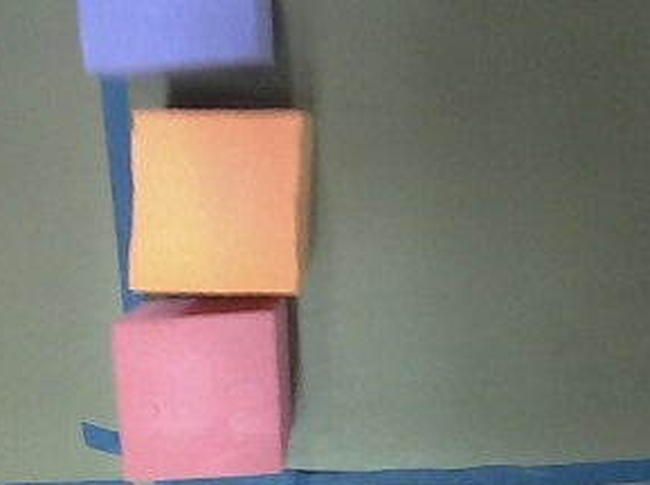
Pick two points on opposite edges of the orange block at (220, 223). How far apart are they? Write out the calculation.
Real span: about 6.2 cm
Opposite edges: (219, 292), (222, 110)
Apparent span = sqrt((222 - 219)^2 + (292 - 110)^2) = 182 px
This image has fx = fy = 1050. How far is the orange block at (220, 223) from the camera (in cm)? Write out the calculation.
Depth = focal length * real span / apparent span = 1050 * 6.2 / 182 = 35.8 cm
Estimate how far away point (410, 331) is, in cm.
42.4
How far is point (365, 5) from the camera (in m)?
0.392
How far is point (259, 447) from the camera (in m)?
0.387
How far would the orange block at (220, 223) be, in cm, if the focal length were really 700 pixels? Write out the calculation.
Depth = focal length * real span / apparent span = 700 * 6.2 / 182 = 23.8 cm
